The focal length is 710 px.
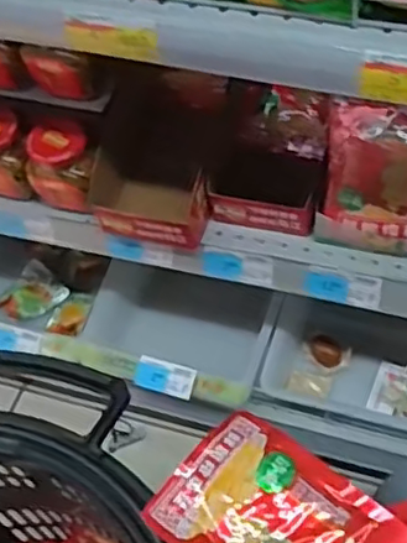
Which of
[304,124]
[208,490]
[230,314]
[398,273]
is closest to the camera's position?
[208,490]

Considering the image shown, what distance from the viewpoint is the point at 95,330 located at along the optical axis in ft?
3.465

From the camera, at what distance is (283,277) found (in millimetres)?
789

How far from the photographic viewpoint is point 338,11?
49.7cm

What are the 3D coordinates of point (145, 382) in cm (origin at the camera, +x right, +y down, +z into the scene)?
(-7.4, 14.4, 94.6)

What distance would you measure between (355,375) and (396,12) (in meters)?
0.594

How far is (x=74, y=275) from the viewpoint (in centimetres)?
112.8

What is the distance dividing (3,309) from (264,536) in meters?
0.687

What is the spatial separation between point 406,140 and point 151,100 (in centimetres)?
39.5

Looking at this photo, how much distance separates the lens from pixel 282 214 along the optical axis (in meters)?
0.770

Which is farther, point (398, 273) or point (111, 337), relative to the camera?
point (111, 337)

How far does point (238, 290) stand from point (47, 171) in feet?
1.652

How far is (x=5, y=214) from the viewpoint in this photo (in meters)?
0.869

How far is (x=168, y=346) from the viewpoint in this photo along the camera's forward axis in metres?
1.069

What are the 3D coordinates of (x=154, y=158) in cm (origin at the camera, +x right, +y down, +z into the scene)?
(-6.4, -15.0, 94.7)

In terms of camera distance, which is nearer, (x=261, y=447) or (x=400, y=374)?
(x=261, y=447)

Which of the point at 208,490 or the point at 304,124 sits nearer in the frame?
the point at 208,490

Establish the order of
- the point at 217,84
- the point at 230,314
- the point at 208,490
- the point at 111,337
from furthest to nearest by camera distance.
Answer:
the point at 230,314 > the point at 111,337 > the point at 217,84 > the point at 208,490

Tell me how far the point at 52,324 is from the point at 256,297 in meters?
0.338

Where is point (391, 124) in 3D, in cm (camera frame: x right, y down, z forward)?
(17.9, -14.0, 65.9)

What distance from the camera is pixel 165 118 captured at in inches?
37.07

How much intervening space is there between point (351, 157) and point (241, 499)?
13.76 inches

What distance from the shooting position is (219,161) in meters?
0.871
